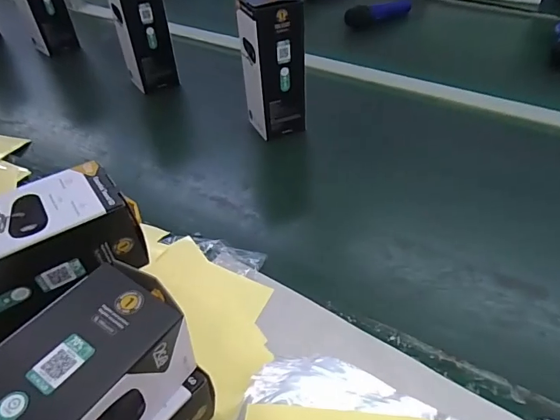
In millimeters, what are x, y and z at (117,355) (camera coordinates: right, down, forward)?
(-95, 85, 253)

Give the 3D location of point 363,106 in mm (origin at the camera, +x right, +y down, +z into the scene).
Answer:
(140, -173, 720)

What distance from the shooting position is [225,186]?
0.634 m

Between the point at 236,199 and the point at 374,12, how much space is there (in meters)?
0.727

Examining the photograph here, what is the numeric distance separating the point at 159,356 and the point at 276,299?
20.0 centimetres

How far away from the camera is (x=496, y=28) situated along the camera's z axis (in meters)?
1.316

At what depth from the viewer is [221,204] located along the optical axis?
1.950 ft

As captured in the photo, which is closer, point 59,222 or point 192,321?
point 59,222

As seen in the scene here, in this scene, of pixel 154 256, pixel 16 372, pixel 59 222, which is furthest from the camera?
pixel 154 256

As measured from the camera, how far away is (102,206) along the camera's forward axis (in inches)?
13.24

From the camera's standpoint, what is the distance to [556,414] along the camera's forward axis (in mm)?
353

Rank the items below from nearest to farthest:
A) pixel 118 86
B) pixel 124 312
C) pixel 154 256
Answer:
pixel 124 312 → pixel 154 256 → pixel 118 86

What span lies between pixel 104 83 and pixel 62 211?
843 millimetres

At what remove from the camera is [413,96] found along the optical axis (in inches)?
29.75

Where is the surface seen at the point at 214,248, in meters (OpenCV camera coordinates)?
(-0.076, 0.046, 0.506)

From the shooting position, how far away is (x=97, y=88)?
1.073 metres

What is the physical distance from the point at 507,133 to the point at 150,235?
0.614 metres

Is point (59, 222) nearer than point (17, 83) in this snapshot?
Yes

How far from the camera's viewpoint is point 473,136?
0.743 metres

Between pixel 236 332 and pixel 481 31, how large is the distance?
1318 millimetres

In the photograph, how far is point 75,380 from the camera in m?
0.243

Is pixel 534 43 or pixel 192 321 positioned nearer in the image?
pixel 192 321

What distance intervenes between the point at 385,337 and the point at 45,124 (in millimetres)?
689
